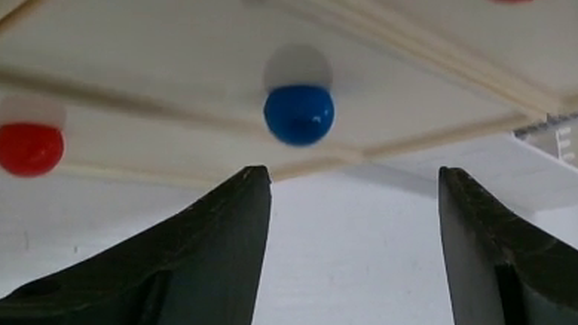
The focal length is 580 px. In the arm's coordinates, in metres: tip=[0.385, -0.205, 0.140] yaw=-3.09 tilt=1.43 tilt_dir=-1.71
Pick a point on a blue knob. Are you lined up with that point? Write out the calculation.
Blue knob: pixel (297, 115)
Spot straight below the gripper: (87, 248)
Error right in the picture ≈ -0.011 m (as if seen from straight overhead; perspective puts the point's pixel right of the landing spot)
Error up in the picture ≈ 0.018 m
Picture right, in the arm's axes = (cos(yaw), sin(yaw)) = (cos(-3.09), sin(-3.09)) = (-0.999, -0.052)
Picture up, in the arm's axes = (-sin(yaw), cos(yaw)) = (0.052, -0.999)
Move = error right × picture right + error up × picture up = -0.011 × (-0.999, -0.052) + 0.018 × (0.052, -0.999) = (0.012, -0.017) m
Goal = tip + move = (0.385, -0.205) + (0.012, -0.017) = (0.397, -0.222) m
Length of the move = √(0.012² + (-0.017)²) = 0.021 m
Lined up (within 0.02 m)? 0.021 ≥ 0.02, so no
